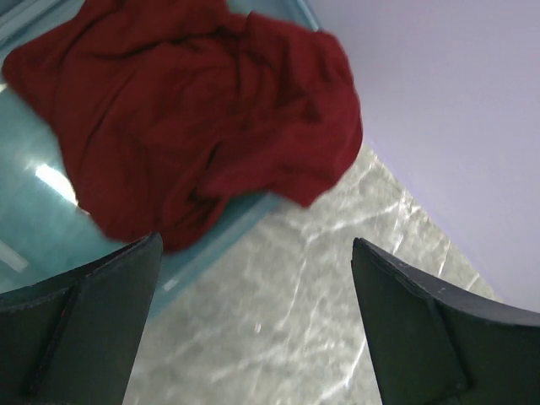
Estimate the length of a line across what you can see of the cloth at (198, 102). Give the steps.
Actual size ≈ 25.3 cm
Opposite edges: (61, 149), (343, 53)
Size in the image = √((343 - 61)² + (149 - 53)²) = 298 px
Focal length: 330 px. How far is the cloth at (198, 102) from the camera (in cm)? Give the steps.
Depth = focal length · actual size / size in the image = 330 · 25.3 / 298 = 28.0 cm
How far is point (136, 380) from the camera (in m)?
0.295
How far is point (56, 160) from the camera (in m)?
0.276
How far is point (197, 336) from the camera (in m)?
0.323
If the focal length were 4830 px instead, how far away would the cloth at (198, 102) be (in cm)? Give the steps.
Depth = focal length · actual size / size in the image = 4830 · 25.3 / 298 = 410.1 cm
